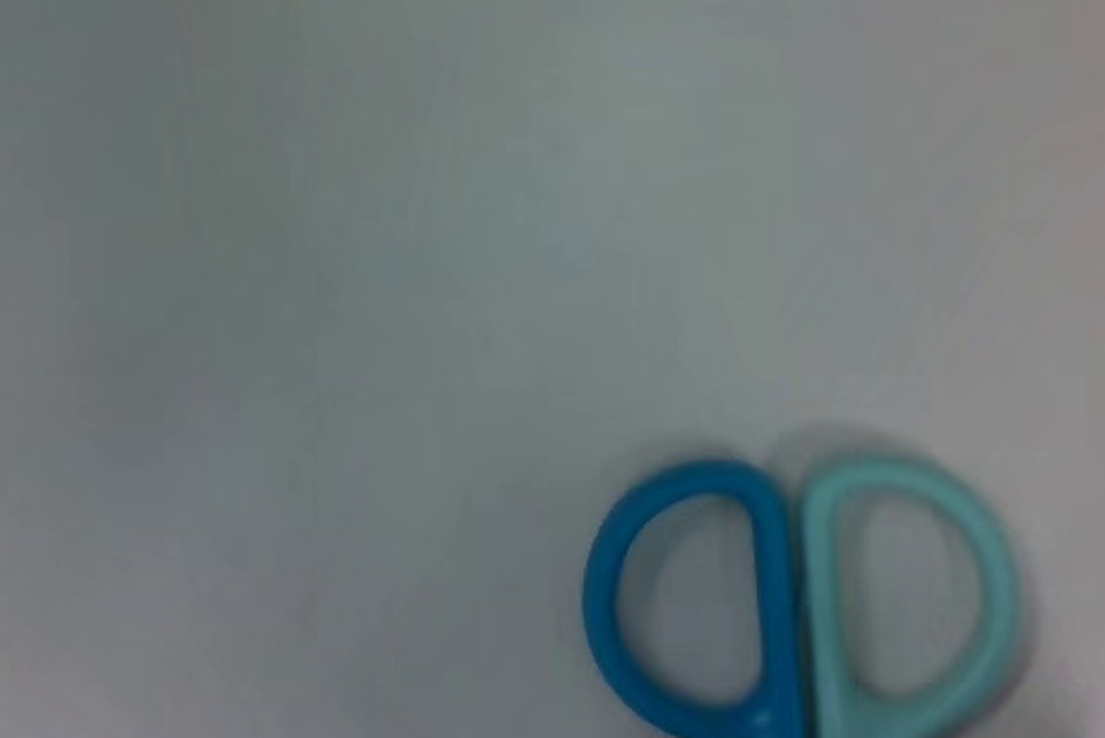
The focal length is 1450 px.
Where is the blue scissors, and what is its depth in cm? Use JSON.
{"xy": [863, 724], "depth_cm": 17.7}
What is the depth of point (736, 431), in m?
0.188
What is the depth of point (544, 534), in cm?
18.9
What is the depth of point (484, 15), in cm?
19.4
